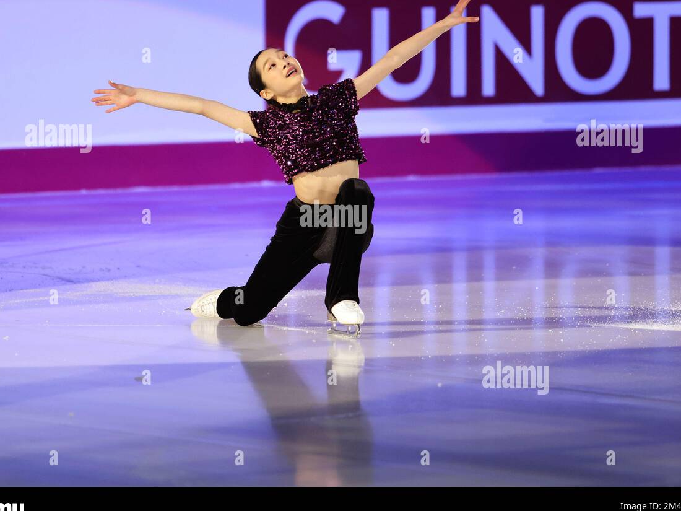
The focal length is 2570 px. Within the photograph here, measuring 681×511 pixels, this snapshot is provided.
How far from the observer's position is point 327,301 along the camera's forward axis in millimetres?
10298

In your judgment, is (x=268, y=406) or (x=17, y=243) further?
(x=17, y=243)

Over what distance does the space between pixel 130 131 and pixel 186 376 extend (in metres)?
12.9

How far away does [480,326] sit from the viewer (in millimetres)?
10433

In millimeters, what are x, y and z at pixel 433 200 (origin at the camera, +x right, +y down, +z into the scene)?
(721, -424, 20001)

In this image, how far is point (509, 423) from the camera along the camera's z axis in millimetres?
7464

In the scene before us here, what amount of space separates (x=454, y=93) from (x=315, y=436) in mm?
16404

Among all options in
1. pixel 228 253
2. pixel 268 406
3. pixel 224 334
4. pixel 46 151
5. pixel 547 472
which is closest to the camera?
pixel 547 472

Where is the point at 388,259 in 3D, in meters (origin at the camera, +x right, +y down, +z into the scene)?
(0.27, 0.02, 14.28)

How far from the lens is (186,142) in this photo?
21.9 m

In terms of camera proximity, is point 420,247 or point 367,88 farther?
point 420,247

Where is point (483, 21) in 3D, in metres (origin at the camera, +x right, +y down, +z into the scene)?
(1.30, -2.12, 23.32)

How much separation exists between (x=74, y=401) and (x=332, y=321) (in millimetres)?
2450

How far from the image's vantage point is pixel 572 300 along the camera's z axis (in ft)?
37.7

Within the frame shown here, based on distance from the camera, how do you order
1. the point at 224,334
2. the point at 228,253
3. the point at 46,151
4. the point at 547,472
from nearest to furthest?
the point at 547,472
the point at 224,334
the point at 228,253
the point at 46,151

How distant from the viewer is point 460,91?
23482 millimetres

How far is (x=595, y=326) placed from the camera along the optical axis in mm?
10332

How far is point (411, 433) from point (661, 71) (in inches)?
697

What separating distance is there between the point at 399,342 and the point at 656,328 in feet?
3.63

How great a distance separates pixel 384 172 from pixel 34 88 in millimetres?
3817

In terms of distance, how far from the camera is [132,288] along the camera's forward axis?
12.3 meters

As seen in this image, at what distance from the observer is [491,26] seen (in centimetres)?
2336

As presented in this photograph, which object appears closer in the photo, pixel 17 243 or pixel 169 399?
pixel 169 399
